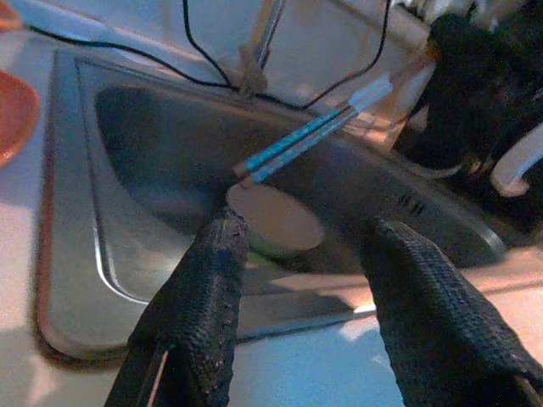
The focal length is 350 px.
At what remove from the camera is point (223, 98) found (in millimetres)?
502

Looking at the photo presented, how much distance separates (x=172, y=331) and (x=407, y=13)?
2.287 feet

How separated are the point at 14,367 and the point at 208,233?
0.070m

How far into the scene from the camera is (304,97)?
647 millimetres

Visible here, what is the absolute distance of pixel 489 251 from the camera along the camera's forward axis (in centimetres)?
42.1

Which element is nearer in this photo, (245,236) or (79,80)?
(245,236)

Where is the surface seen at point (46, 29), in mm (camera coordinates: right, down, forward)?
(-271, -213, 407)

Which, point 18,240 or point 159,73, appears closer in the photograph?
point 18,240

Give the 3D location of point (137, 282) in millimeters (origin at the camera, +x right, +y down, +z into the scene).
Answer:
(-54, 31, 135)

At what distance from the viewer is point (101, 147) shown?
0.762 ft

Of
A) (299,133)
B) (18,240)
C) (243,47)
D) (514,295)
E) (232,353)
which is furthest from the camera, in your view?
(243,47)

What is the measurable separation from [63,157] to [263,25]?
43.4cm

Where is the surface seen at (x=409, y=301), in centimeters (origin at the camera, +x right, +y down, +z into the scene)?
(2.9, 2.0, 7.1)

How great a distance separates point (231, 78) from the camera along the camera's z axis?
54.5 centimetres

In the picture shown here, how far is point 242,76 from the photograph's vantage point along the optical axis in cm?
55.3

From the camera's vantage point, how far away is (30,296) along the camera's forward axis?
0.117 metres

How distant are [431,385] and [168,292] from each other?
0.053 metres

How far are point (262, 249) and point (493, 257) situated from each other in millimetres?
288

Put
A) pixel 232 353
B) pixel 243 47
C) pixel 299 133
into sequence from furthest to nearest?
pixel 243 47 → pixel 299 133 → pixel 232 353

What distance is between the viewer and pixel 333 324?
0.157m

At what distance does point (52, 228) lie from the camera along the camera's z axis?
0.144 metres

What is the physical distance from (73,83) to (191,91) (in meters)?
0.173

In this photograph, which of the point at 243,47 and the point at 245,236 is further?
the point at 243,47
